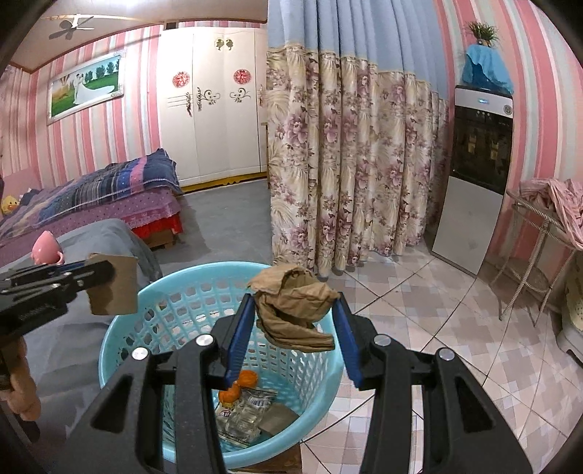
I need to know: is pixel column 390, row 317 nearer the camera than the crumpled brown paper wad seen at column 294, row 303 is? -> no
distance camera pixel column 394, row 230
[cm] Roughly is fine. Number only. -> 104
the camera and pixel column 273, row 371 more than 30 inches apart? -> no
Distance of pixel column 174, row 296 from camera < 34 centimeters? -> yes
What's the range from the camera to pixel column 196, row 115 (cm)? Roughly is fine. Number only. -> 215
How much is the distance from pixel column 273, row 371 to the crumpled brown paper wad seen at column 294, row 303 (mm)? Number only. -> 320
